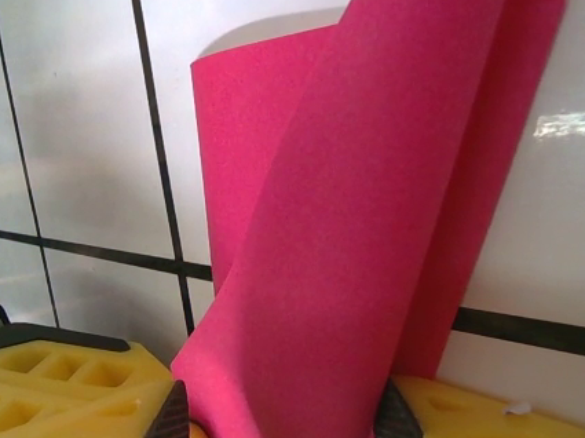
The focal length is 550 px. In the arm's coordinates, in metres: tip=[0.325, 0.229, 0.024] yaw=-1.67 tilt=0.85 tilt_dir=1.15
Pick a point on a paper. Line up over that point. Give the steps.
Paper: at (333, 127)
Where the gripper would land: (282, 406)
Gap right in the picture ≈ 0.011 m
Gap up in the picture ≈ 0.048 m
Picture right, in the arm's axes = (cos(yaw), sin(yaw)) = (cos(-1.67), sin(-1.67)) = (-0.099, -0.995)
Picture up, in the arm's axes = (-sin(yaw), cos(yaw)) = (0.995, -0.099)
Move = gap right · picture right + gap up · picture up = 0.011 · (-0.099, -0.995) + 0.048 · (0.995, -0.099) = (0.047, -0.016) m
Goal = tip + move = (0.325, 0.229) + (0.047, -0.016) = (0.372, 0.213) m
Length of the move = √(0.047² + (-0.016)²) = 0.050 m
Already lined up (within 0.02 m)? 0.050 ≥ 0.02, so no
